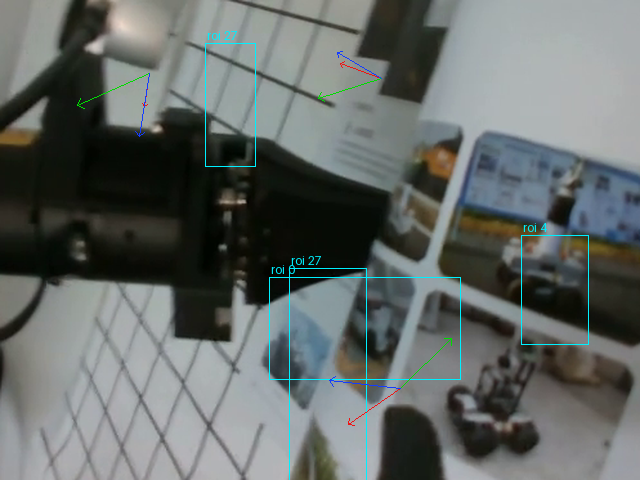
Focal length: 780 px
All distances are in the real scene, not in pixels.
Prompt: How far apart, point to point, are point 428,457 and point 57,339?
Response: approx. 651 millimetres

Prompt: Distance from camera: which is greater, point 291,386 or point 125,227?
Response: point 291,386

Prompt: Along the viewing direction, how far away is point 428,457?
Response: approx. 99 millimetres

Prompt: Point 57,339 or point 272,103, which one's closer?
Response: point 272,103

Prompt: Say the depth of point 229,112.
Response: approx. 509 millimetres

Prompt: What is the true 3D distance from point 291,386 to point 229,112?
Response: approx. 203 millimetres

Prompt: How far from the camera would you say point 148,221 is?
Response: approx. 278 millimetres

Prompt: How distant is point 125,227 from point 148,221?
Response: approx. 8 millimetres

